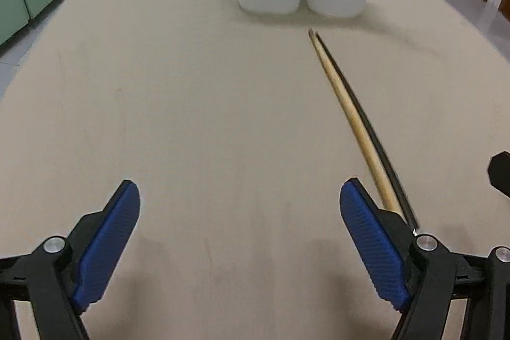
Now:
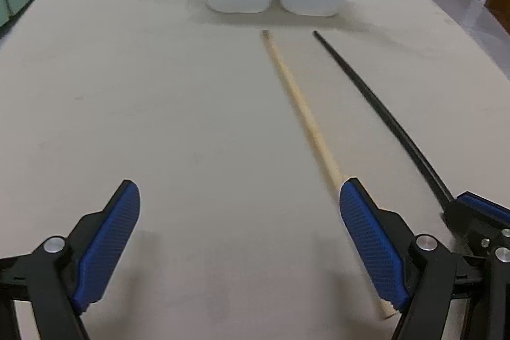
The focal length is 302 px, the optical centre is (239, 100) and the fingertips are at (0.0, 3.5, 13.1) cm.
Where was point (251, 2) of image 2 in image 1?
[280, 3]
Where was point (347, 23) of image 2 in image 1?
[369, 24]
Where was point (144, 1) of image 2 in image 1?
[178, 3]
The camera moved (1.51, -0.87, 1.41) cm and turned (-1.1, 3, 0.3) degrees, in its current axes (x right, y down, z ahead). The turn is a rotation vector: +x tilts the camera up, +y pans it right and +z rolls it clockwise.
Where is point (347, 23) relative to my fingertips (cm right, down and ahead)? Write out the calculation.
In image 1: (369, 24)
Lens distortion: too large to triangulate
Depth by eye ≈ 29.2 cm
Right of the camera ≈ 11.2 cm
Down from the camera ≈ -8.0 cm
From the fingertips = (right, down, depth) − fingertips = (11.2, -8.0, 29.2) − (0.0, 3.5, 13.1) = (11.2, -11.5, 16.1) cm
Between the fingers? no
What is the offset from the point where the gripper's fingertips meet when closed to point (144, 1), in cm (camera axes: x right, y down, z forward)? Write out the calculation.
In image 1: (178, 3)
Lens distortion: too large to triangulate
Depth by eye ≈ 30.0 cm
Right of the camera ≈ -10.2 cm
Down from the camera ≈ -10.6 cm
From the fingertips = (right, down, depth) − fingertips = (-10.2, -10.6, 30.0) − (0.0, 3.5, 13.1) = (-10.2, -14.1, 16.9) cm
Between the fingers? no
